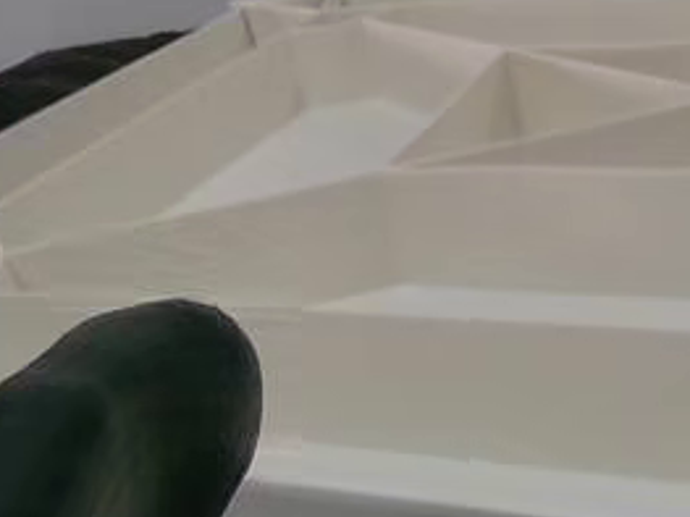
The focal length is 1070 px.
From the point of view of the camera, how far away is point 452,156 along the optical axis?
0.917 feet

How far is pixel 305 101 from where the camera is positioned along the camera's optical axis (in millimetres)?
441

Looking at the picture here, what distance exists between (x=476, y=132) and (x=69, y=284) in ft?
0.41

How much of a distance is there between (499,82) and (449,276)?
9.9cm

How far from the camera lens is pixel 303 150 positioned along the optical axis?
393 millimetres

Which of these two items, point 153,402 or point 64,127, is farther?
point 64,127

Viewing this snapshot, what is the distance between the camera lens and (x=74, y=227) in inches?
13.22

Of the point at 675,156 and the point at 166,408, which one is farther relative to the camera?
the point at 675,156

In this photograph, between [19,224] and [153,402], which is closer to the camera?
[153,402]

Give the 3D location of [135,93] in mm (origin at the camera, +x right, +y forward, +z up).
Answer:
(-79, 419, 63)

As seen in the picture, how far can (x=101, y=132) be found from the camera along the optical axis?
0.39 meters

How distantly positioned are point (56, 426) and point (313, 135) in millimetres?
339

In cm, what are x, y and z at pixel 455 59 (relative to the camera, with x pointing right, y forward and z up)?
(4.1, 38.7, 7.3)

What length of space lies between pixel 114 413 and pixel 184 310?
0.94 inches

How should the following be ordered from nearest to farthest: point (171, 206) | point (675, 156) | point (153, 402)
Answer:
point (153, 402) < point (675, 156) < point (171, 206)

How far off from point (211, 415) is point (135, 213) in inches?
10.45

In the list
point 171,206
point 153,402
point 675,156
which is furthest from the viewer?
point 171,206

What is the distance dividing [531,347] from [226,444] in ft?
0.36

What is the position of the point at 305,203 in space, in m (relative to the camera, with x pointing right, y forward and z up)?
(-0.010, 0.281, 0.014)

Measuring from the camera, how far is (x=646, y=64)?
0.33 m

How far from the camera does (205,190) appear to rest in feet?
1.23

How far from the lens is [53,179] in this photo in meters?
0.34

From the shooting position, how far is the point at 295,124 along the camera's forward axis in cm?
42.5
